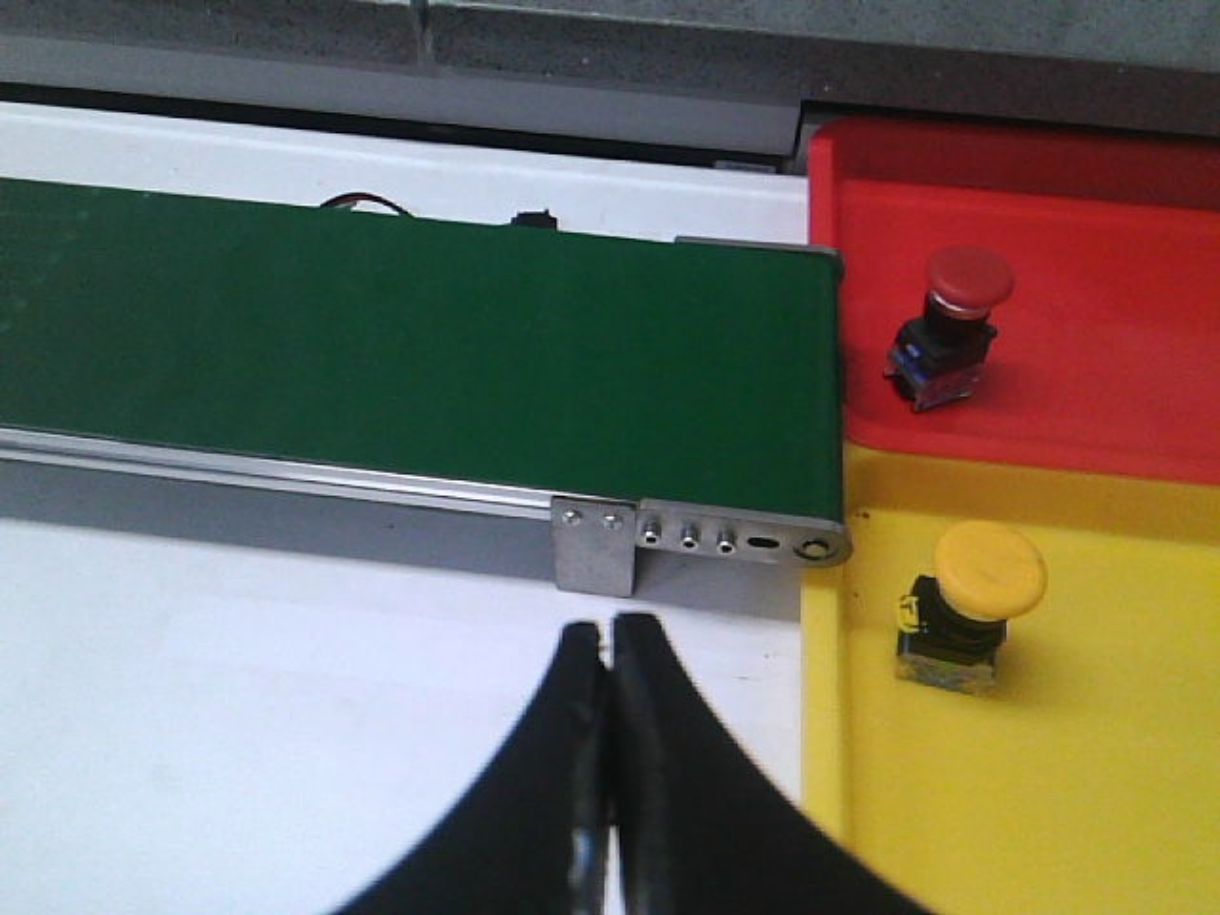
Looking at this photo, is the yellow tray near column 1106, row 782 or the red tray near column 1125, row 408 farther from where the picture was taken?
the red tray

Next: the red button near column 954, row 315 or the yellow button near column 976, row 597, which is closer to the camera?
the yellow button

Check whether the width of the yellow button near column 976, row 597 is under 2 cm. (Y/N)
N

